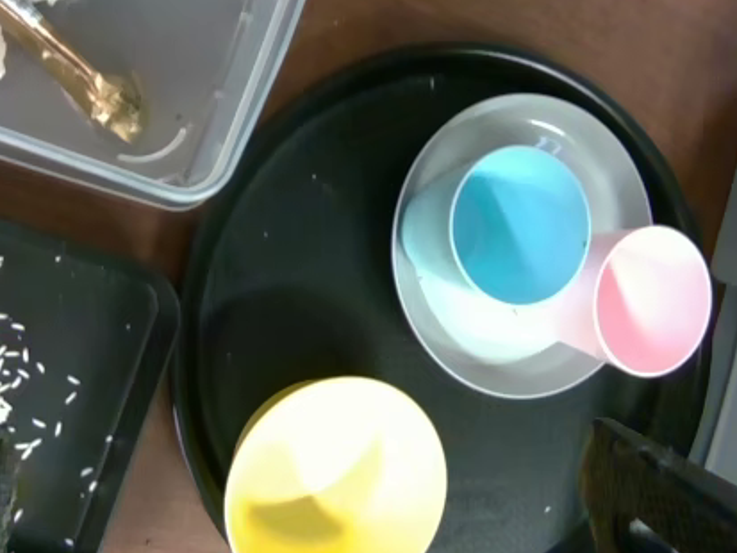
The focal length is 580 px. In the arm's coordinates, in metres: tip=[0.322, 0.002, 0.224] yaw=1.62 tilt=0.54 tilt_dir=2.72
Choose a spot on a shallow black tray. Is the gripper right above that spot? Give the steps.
Shallow black tray: pixel (293, 313)
Spot straight below the gripper: (192, 316)
Offset right in the image ≈ 0.059 m
Offset up in the image ≈ 0.001 m
Image right, in the arm's axes = (cos(yaw), sin(yaw)) = (cos(1.62), sin(1.62)) = (-0.049, 0.999)
Image up, in the arm's axes = (-sin(yaw), cos(yaw)) = (-0.999, -0.049)
Move = offset right * image right + offset up * image up = 0.059 * (-0.049, 0.999) + 0.001 * (-0.999, -0.049) = (-0.004, 0.059) m
Goal = tip + move = (0.322, 0.002) + (-0.004, 0.059) = (0.318, 0.061) m
Length of the move = sqrt((-0.004)^2 + 0.059^2) = 0.059 m
Lined up (within 0.02 m)? 0.059 >= 0.02, so no
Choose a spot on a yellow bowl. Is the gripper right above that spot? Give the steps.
Yellow bowl: pixel (336, 477)
Spot straight below the gripper: (192, 316)
Offset right in the image ≈ 0.086 m
Offset up in the image ≈ -0.096 m
Image right, in the arm's axes = (cos(yaw), sin(yaw)) = (cos(1.62), sin(1.62)) = (-0.049, 0.999)
Image up, in the arm's axes = (-sin(yaw), cos(yaw)) = (-0.999, -0.049)
Move = offset right * image right + offset up * image up = 0.086 * (-0.049, 0.999) + (-0.096) * (-0.999, -0.049) = (0.092, 0.091) m
Goal = tip + move = (0.322, 0.002) + (0.092, 0.091) = (0.414, 0.093) m
Length of the move = sqrt(0.092^2 + 0.091^2) = 0.129 m
Lined up (within 0.02 m)? 0.129 >= 0.02, so no
